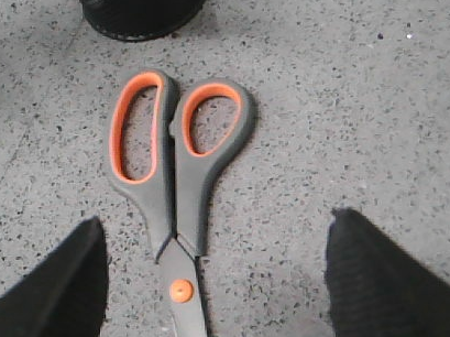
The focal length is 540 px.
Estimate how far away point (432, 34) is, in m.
0.292
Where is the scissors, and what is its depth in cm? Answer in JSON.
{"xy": [171, 196], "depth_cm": 25.7}
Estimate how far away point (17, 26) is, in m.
0.346
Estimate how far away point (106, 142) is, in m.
0.278
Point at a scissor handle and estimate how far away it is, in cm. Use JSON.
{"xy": [198, 169], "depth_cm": 25.9}
